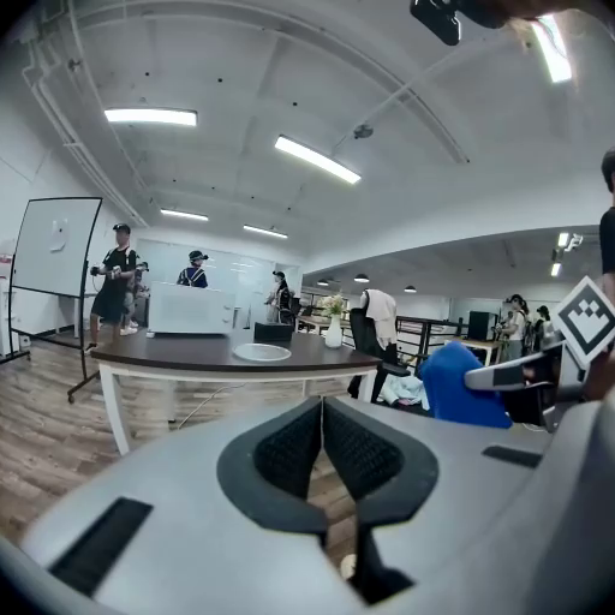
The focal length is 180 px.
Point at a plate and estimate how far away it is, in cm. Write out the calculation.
Position in the image: (260, 352)
Opposite edges: (233, 352), (290, 352)
Apparent size = 290 - 233 = 57 px
Physical size: about 25.0 cm
Distance from the camera = focal length * physical size / apparent size = 180 * 25.0 / 57 = 78.9 cm
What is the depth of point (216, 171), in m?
3.212
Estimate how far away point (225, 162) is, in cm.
298.4
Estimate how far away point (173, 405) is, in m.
1.044
